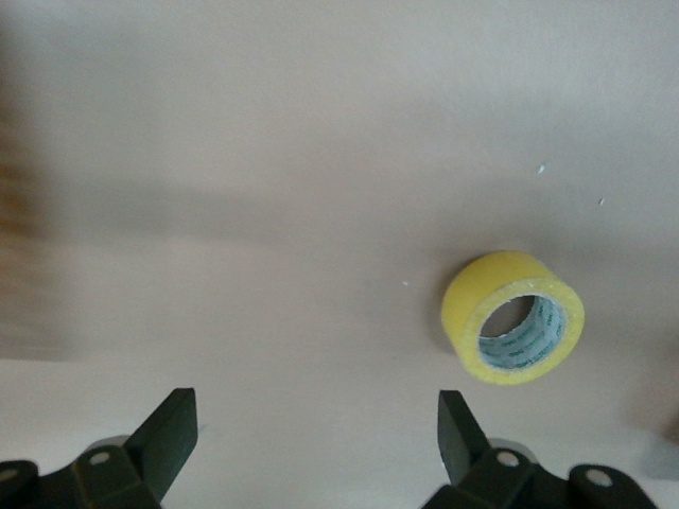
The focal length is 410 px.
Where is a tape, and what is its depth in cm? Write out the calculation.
Location: (520, 355)
Edge pixels: (461, 271), (555, 365)
Size in the image = sqrt((555 - 461)^2 + (365 - 271)^2) = 133 px
Physical size ≈ 12.0 cm
Depth = focal length * physical size / size in the image = 410 * 12.0 / 133 = 37.0 cm
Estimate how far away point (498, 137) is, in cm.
31.6
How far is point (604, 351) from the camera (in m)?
0.426
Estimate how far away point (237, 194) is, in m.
0.316
